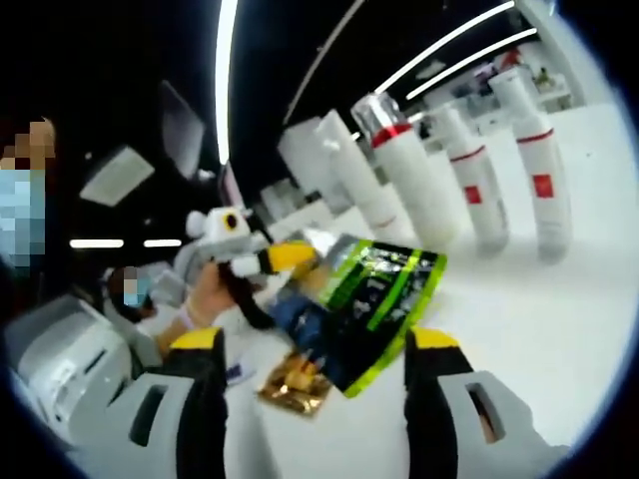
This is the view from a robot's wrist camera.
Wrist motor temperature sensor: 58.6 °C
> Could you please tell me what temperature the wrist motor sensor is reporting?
The wrist motor sensor is reporting 58.6 °C.
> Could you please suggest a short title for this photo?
Packets and bottles on white
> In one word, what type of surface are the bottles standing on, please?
Table
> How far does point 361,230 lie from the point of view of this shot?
0.418 m
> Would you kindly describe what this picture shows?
A wide-angle view from a gripper shows packets and white bottles on a white surface, with another gripper and people in masks at the left beneath bright strip lights.
